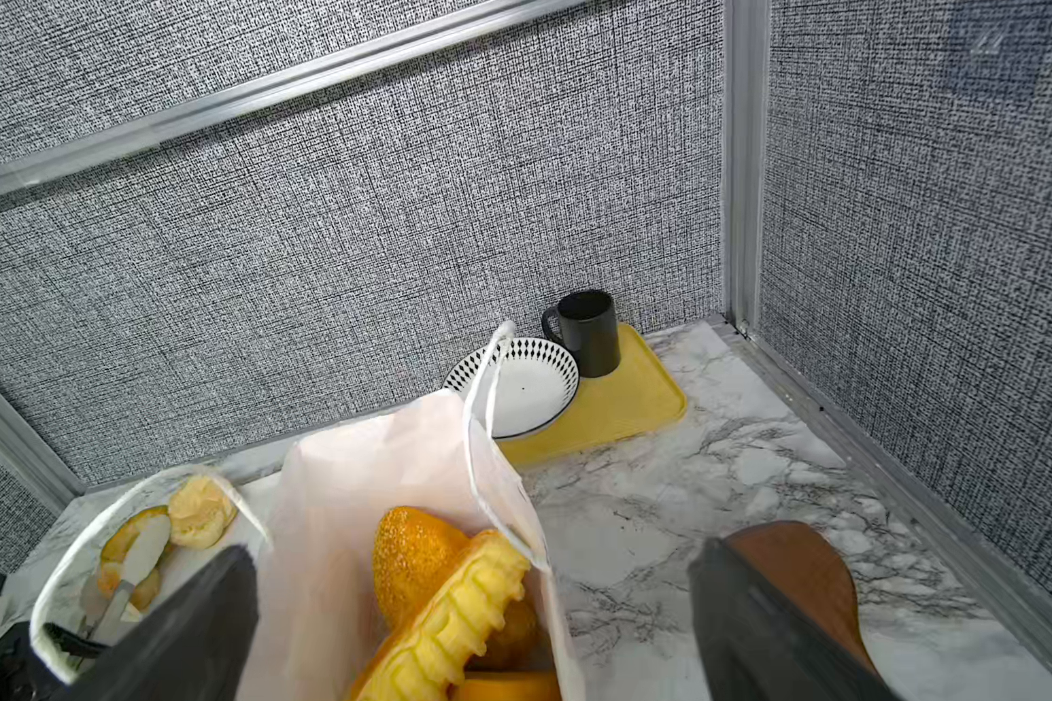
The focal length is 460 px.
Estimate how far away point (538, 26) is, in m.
0.569
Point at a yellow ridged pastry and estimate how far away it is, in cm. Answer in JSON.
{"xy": [421, 659], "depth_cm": 25.6}
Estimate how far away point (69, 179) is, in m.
0.615
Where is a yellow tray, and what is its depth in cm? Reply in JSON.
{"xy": [625, 404], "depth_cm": 63.6}
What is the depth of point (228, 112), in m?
0.567
